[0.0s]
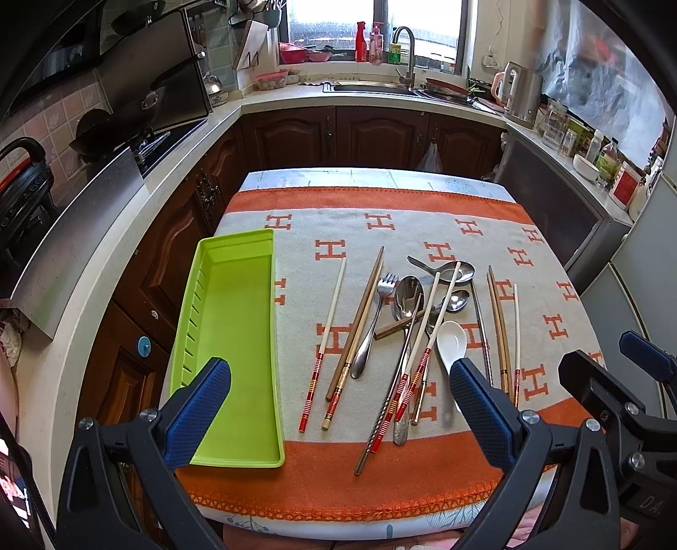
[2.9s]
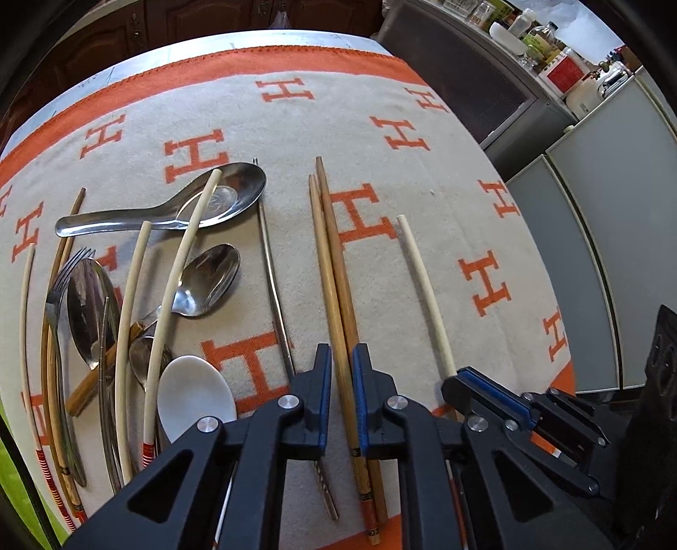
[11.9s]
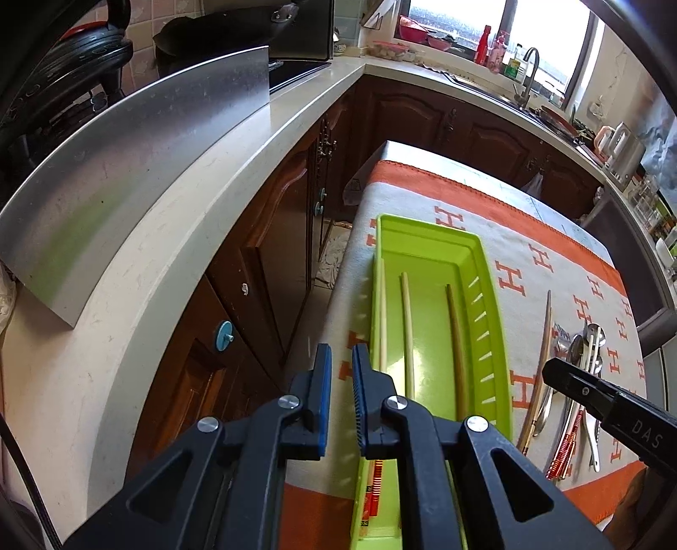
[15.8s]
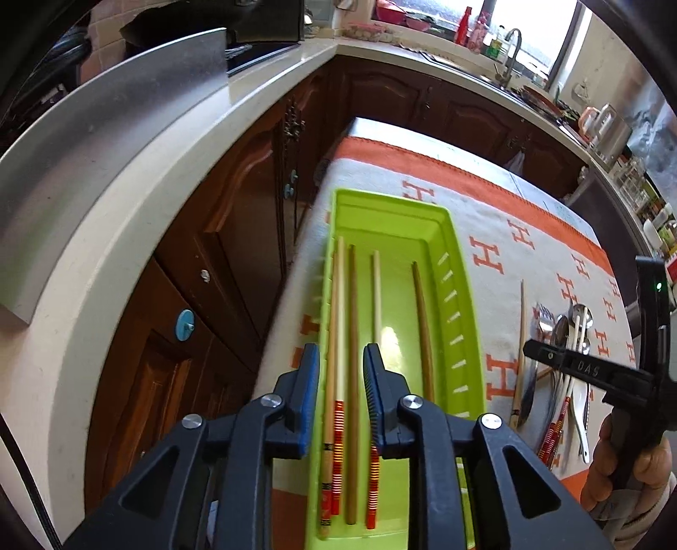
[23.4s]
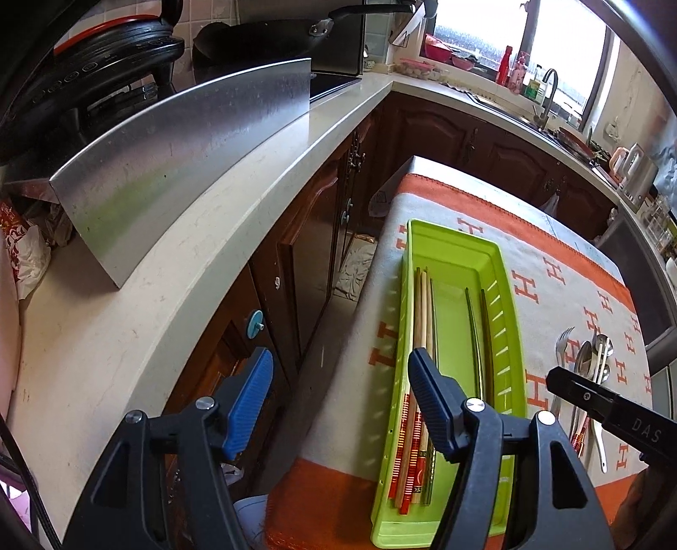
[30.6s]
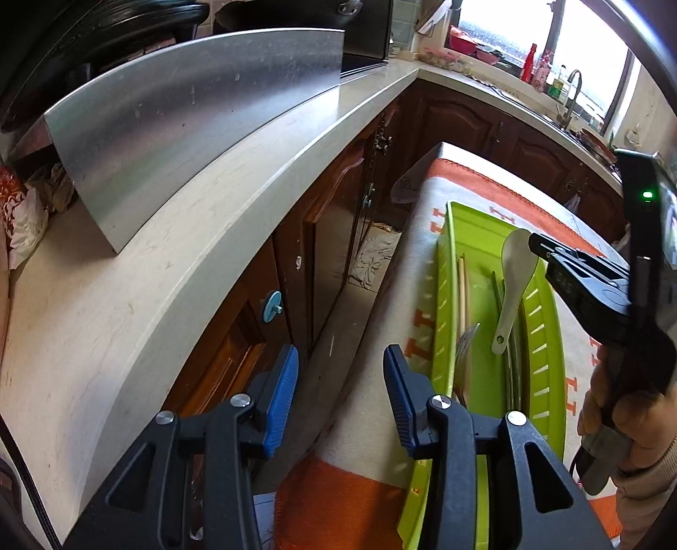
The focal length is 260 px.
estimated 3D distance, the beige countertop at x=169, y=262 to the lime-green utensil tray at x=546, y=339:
11.0 inches
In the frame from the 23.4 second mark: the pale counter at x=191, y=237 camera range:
6.1 inches
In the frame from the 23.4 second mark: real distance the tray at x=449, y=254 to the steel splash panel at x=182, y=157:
11.3 inches
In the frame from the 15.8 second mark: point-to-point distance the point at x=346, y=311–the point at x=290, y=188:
19.1 inches
